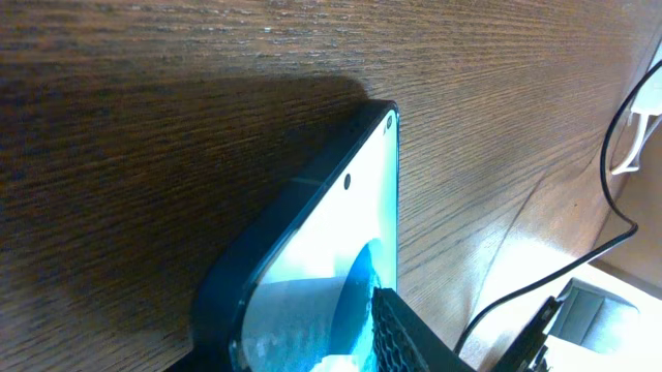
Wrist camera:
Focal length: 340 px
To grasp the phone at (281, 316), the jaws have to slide left.
